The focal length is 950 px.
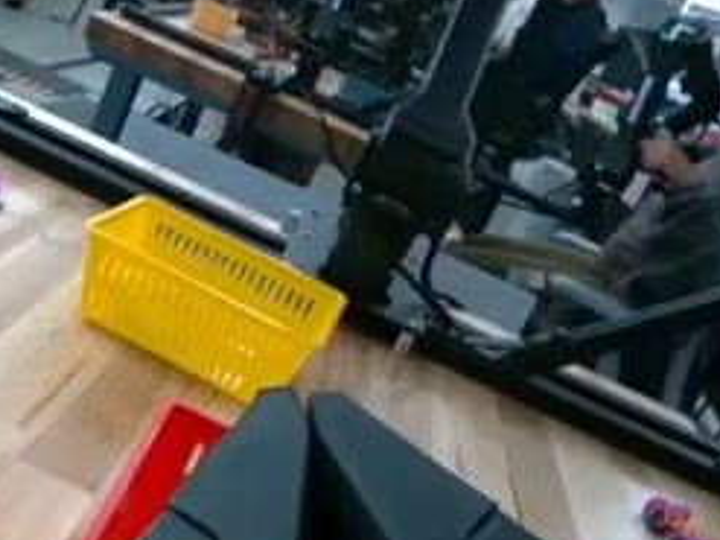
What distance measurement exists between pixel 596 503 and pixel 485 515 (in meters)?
0.618

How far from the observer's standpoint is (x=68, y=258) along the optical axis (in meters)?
0.620

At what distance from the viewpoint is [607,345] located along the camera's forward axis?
30.14 inches

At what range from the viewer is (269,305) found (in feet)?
2.043

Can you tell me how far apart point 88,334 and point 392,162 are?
0.294m

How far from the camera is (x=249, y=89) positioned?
1769mm

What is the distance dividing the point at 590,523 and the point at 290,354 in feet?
0.782

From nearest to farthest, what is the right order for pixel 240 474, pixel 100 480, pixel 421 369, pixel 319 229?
pixel 240 474
pixel 100 480
pixel 421 369
pixel 319 229

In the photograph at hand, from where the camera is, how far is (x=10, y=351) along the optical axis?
0.472 metres

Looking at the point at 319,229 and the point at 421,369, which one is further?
the point at 319,229

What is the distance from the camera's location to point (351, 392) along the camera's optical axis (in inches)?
25.05

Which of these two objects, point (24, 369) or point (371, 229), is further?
point (371, 229)

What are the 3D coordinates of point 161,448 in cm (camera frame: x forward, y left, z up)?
(36.3, 7.8, -7.0)

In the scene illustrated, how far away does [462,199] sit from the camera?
745 millimetres

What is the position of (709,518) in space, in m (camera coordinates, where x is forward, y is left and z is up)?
(0.740, -0.256, -0.184)

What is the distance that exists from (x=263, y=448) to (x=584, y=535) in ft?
1.834

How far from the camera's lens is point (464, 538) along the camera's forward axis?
7.1 centimetres

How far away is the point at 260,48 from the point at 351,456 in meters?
2.143

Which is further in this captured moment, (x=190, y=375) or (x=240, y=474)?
(x=190, y=375)

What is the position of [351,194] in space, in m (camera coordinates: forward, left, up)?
(0.760, 0.009, 0.060)

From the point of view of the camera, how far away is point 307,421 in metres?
0.095

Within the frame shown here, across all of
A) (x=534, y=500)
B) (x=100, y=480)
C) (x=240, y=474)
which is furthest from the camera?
(x=534, y=500)

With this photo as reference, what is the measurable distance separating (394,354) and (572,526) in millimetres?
195
